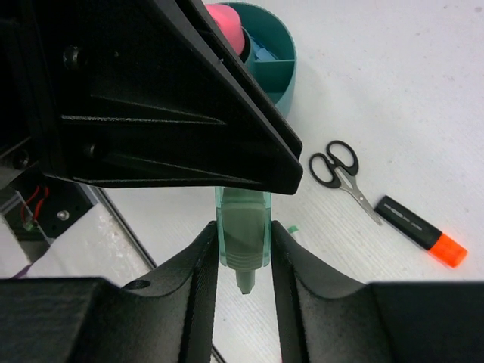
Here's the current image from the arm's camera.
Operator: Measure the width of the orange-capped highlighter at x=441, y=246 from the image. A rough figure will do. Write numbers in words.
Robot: twenty-six millimetres
